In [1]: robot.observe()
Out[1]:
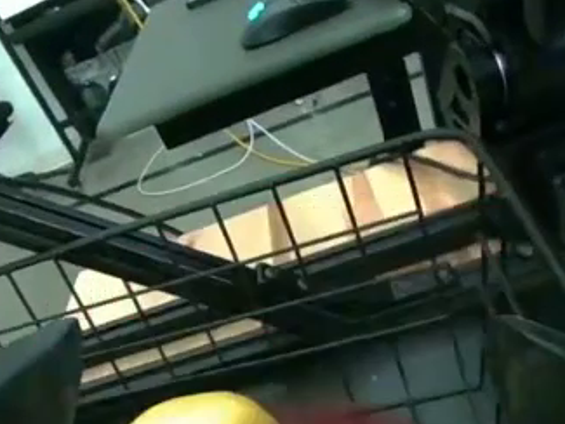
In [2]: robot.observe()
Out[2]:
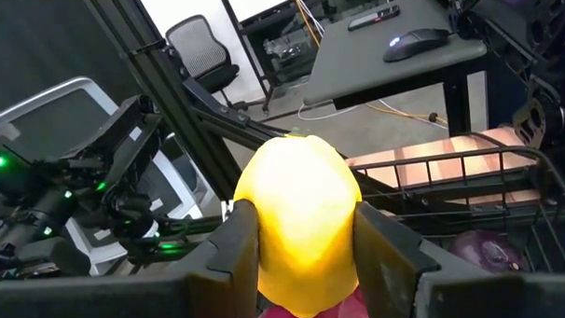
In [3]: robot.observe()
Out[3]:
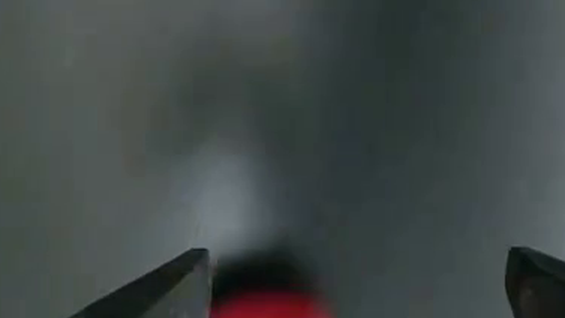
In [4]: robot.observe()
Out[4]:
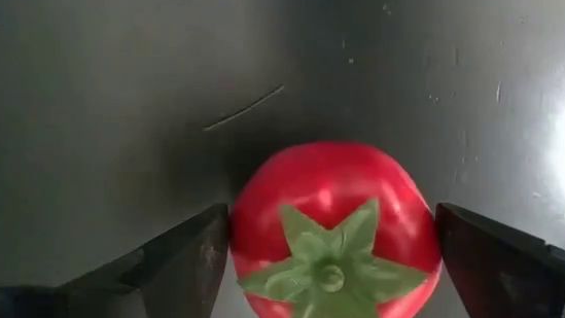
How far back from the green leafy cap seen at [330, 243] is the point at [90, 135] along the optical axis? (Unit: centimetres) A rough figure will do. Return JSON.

{"estimate_cm": 4}

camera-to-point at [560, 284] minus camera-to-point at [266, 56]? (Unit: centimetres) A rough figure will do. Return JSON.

{"estimate_cm": -8}

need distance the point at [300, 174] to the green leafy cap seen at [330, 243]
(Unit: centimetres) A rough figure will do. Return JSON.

{"estimate_cm": 2}

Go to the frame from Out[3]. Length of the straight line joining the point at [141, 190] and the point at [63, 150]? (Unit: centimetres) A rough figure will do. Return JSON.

{"estimate_cm": 4}

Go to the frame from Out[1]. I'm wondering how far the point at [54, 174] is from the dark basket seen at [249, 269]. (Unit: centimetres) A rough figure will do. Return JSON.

{"estimate_cm": 278}

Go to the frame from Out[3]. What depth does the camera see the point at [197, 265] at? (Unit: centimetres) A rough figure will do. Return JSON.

{"estimate_cm": 10}

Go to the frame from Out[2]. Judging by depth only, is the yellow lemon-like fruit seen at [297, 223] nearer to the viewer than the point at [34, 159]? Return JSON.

{"estimate": true}

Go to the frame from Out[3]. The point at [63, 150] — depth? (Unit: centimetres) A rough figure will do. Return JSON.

{"estimate_cm": 22}

